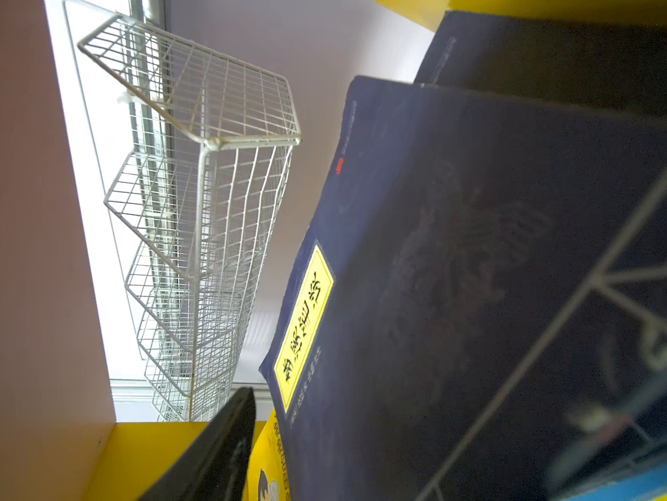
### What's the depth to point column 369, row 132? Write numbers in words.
Twelve centimetres.

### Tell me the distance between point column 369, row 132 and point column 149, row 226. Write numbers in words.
Thirty-two centimetres.

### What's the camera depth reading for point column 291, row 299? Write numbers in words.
Sixteen centimetres.

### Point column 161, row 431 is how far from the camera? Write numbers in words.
Thirty-nine centimetres.

